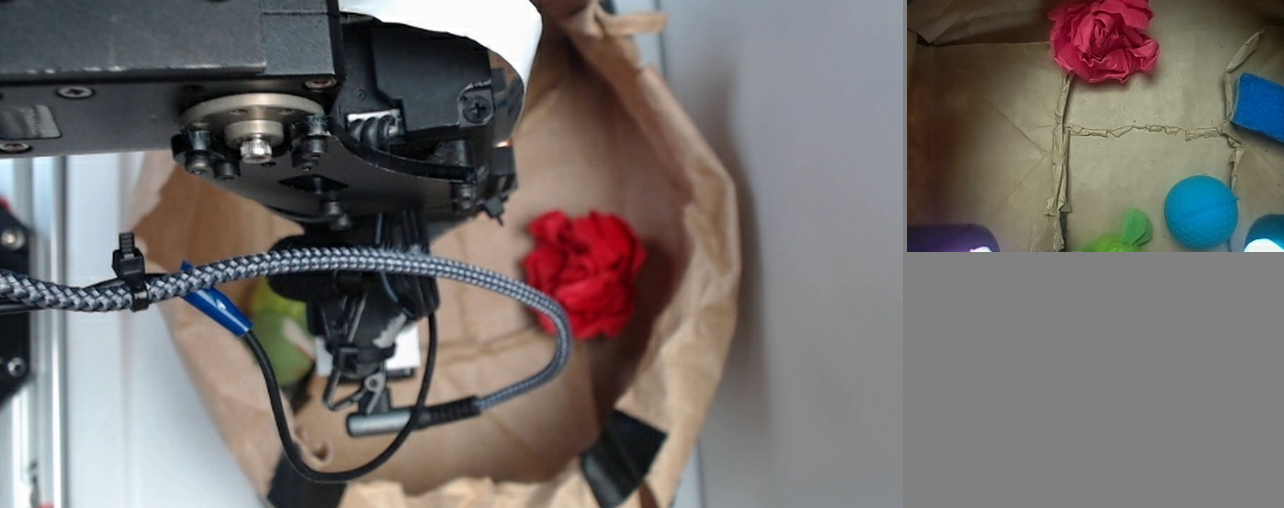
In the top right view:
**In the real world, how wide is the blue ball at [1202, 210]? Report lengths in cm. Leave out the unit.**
3.9

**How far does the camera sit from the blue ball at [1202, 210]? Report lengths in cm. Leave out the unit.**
16.5

